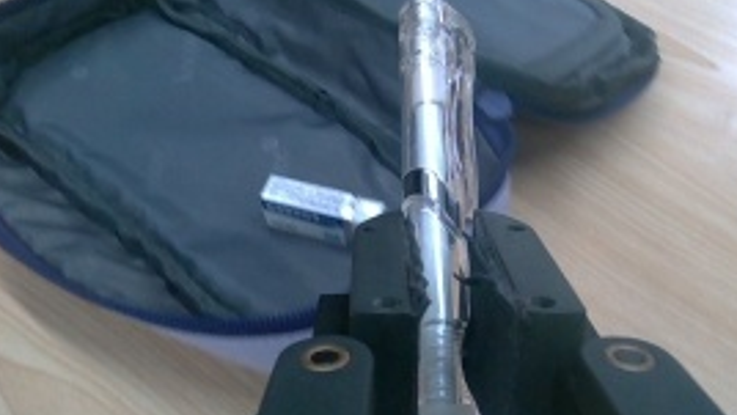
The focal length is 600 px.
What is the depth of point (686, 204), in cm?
22.9
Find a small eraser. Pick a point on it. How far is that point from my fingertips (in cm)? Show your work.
Where the fingertips would meet: pixel (434, 262), depth ≈ 11.2 cm
Small eraser: pixel (320, 202), depth ≈ 20.5 cm
Forward = object depth - fingertip depth = 20.5 - 11.2 = 9.3 cm
Right of the fingertips ≈ -3.1 cm
Down from the fingertips ≈ -1.5 cm
Total distance = √(forward² + right² + down²) = √(9.3² + (-3.1)² + (-1.5)²) = 9.9 cm
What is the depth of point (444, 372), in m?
0.086
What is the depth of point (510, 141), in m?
0.204
